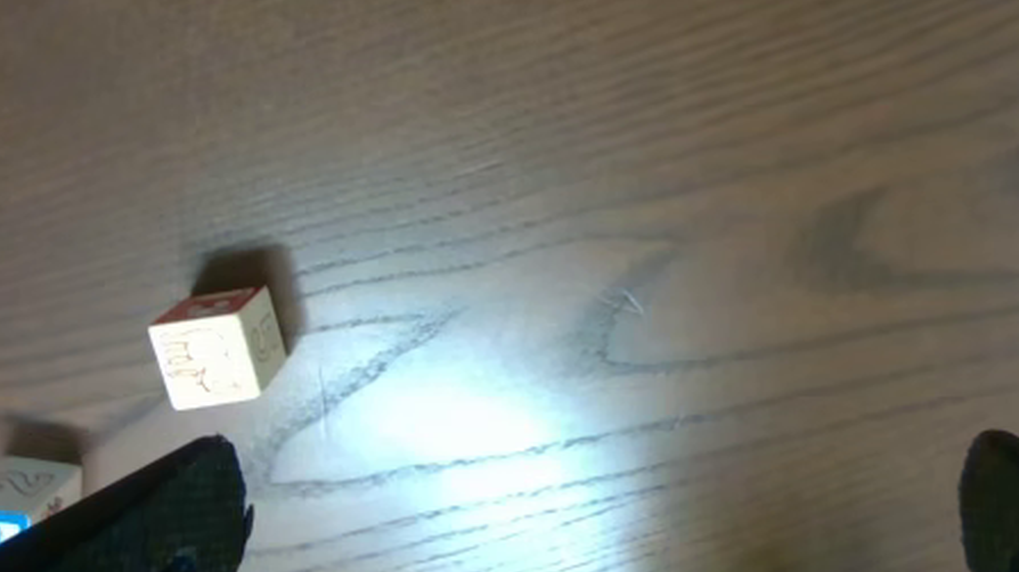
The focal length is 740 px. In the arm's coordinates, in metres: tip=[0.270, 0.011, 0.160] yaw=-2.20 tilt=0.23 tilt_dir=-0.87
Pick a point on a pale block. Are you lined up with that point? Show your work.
Pale block: at (215, 336)
Spot straight below the gripper: (566, 217)
Gap right in the picture ≈ -0.113 m
Gap up in the picture ≈ -0.033 m
Picture right, in the arm's axes = (cos(yaw), sin(yaw)) = (cos(-2.20), sin(-2.20)) = (-0.589, -0.808)
Picture up, in the arm's axes = (-sin(yaw), cos(yaw)) = (0.808, -0.589)
Move = gap right * picture right + gap up * picture up = -0.113 * (-0.589, -0.808) + (-0.033) * (0.808, -0.589) = (0.040, 0.111) m
Target = tip + move = (0.270, 0.011) + (0.040, 0.111) = (0.310, 0.122) m
Distance to move = sqrt(0.040^2 + 0.111^2) = 0.118 m
Lined up (within 0.02 m)? 0.118 >= 0.02, so no
